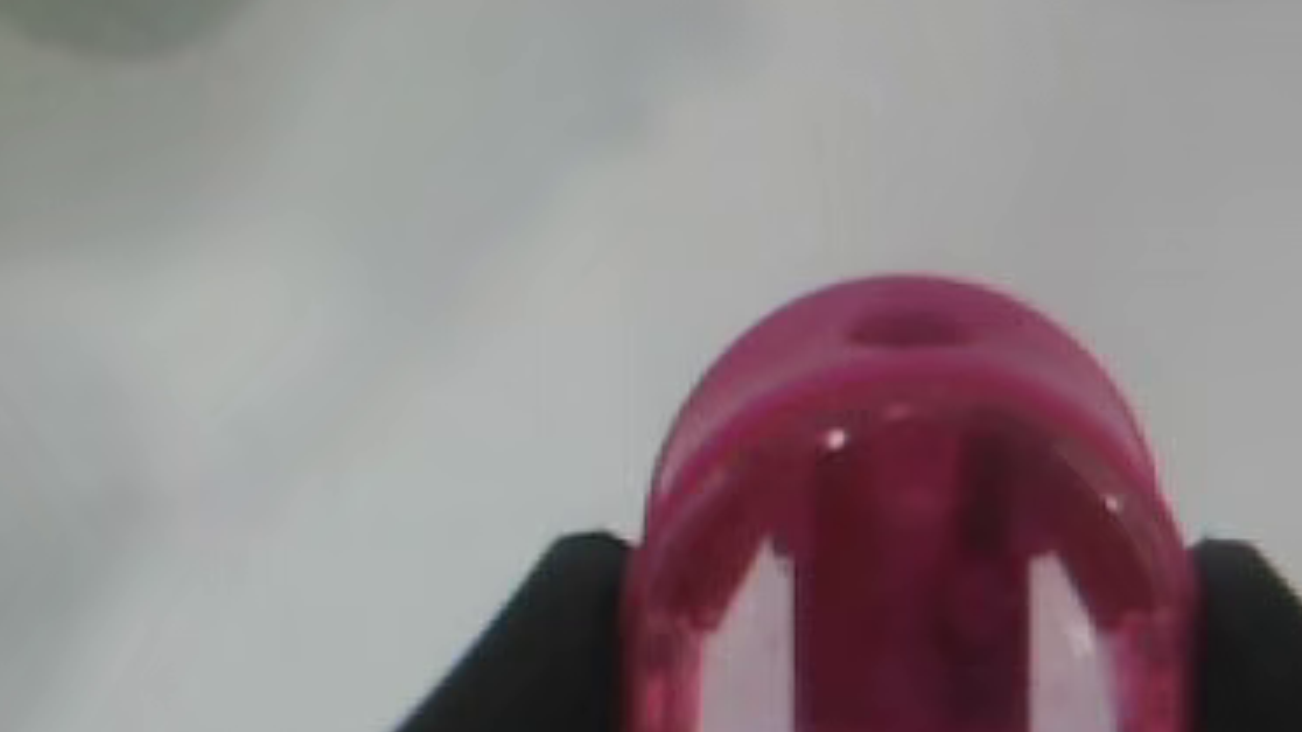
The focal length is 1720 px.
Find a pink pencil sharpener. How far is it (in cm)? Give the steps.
Pixel: (915, 593)
Edge pixels: (628, 595), (1191, 595)
Apparent size = 1191 - 628 = 563 px
True size ≈ 3.4 cm
Depth = focal length × true size / apparent size = 1720 × 3.4 / 563 = 10.4 cm
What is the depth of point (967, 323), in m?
0.108
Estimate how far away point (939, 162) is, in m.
0.231
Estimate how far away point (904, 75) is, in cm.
23.0
